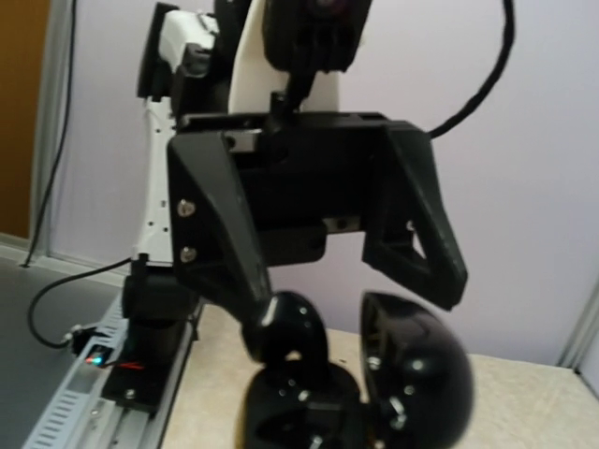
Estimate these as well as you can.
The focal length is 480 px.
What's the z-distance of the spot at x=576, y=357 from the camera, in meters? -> Roughly 0.867 m
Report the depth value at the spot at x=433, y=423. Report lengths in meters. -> Roughly 0.086 m
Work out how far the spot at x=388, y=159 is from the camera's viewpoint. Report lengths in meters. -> Roughly 0.193 m
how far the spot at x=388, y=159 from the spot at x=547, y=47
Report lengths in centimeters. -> Roughly 66.5 cm
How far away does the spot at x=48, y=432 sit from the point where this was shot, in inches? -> Roughly 17.3 in
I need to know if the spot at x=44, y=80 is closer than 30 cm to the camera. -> No
